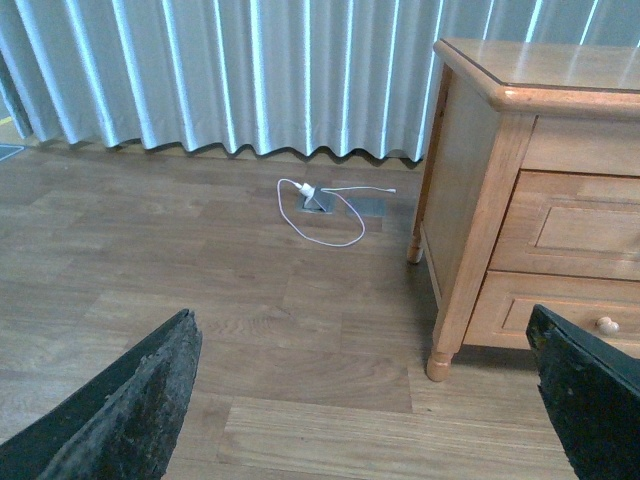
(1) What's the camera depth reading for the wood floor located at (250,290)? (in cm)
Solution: The depth is 91.8 cm.
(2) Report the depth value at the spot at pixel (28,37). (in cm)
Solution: 132.9 cm, roughly.
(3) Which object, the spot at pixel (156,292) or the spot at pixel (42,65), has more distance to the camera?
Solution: That would be the spot at pixel (42,65).
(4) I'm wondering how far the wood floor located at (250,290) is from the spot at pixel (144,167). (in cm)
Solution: Roughly 82.0 cm.
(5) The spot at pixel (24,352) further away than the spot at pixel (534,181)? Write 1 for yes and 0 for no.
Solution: 1
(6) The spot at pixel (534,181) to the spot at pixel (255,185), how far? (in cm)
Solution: My estimate is 102.4 cm.
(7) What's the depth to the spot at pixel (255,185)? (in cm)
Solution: It's 136.4 cm away.
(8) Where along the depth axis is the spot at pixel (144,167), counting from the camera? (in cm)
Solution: Roughly 145.5 cm from the viewpoint.
